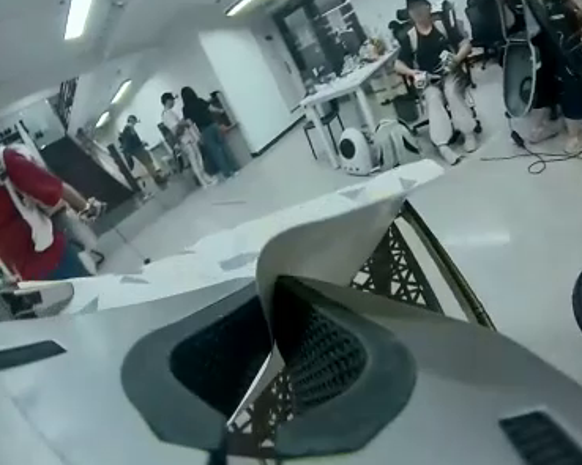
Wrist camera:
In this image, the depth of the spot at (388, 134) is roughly 1.54 metres.
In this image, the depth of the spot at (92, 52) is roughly 2.21 metres.
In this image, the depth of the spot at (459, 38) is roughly 1.18 metres.
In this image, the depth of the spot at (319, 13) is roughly 3.30 metres.
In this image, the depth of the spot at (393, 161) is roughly 1.64 metres.
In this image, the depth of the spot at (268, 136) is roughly 3.99 metres.
